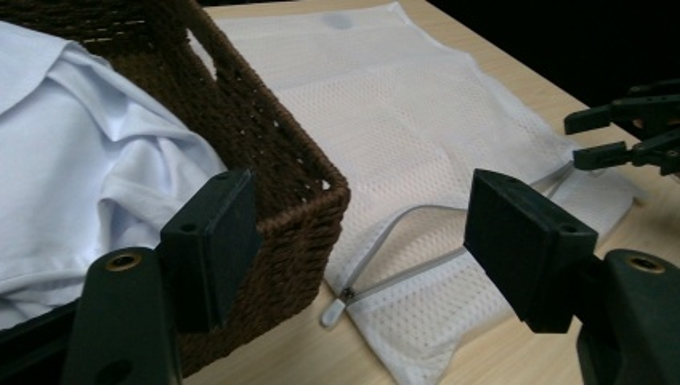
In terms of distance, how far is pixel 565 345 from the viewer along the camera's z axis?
10.25 inches

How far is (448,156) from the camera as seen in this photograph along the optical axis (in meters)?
0.363

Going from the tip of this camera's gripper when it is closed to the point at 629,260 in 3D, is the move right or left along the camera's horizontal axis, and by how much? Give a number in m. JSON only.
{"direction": "right", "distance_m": 0.046}

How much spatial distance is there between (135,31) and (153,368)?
0.455 m

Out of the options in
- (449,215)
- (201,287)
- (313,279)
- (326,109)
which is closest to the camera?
(201,287)

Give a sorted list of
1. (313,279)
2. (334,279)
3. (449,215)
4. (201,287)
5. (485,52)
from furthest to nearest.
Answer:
(485,52) > (449,215) > (334,279) > (313,279) > (201,287)

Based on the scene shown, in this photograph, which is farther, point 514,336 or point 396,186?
point 396,186

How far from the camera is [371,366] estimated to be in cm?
22.2

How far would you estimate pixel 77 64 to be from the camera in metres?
0.247

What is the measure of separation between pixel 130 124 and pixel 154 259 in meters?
0.227

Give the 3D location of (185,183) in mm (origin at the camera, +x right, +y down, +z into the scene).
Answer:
(-104, -6, 232)

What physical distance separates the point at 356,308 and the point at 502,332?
11.4cm

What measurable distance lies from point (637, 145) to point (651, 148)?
10 mm

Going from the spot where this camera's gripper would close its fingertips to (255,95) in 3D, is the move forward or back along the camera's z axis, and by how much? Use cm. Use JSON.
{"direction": "forward", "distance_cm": 8.8}

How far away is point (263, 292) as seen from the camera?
0.174 metres

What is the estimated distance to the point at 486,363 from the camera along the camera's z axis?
0.240m

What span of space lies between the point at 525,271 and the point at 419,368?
17.7 cm

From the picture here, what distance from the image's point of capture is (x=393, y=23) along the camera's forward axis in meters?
0.573

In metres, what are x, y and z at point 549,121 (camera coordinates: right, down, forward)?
(0.282, -0.097, 0.467)

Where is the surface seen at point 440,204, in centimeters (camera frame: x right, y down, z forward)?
(9.2, 1.1, 31.9)

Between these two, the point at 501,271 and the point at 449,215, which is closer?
the point at 501,271

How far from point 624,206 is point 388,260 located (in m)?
0.282

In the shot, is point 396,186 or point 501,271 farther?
point 396,186

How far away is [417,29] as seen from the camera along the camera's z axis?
56.6cm

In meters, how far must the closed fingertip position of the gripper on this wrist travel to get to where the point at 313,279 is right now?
0.107

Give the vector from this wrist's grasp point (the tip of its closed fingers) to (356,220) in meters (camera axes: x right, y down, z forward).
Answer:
(0.004, 0.021, 0.182)

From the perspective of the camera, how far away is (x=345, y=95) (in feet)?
1.339
